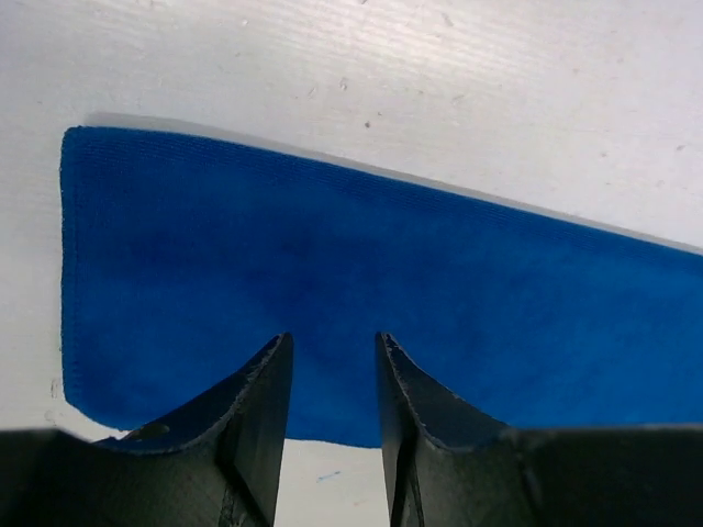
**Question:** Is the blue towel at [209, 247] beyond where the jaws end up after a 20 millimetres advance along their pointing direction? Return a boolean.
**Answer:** true

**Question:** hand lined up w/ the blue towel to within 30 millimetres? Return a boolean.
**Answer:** false

